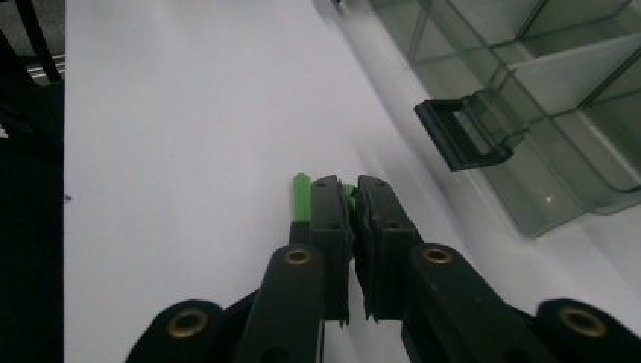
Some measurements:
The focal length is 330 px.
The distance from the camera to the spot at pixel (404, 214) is 79 mm.
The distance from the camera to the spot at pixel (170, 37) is 172 mm.
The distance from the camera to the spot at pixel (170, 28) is 176 mm.
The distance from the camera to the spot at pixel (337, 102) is 153 mm.
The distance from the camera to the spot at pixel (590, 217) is 129 mm.
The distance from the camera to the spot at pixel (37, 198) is 145 mm.
